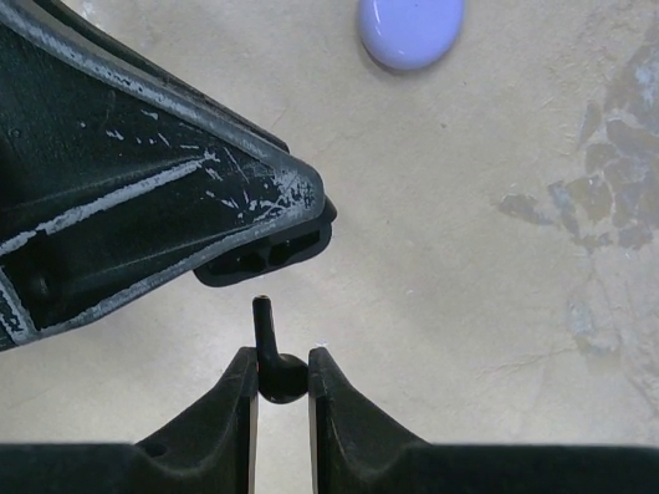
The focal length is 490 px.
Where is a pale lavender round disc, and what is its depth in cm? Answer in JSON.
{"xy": [408, 34], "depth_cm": 22.5}
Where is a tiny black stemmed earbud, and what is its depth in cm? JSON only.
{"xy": [281, 372], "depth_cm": 14.1}
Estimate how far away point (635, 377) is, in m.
0.300
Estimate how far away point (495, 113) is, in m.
0.255
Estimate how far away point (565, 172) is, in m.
0.264
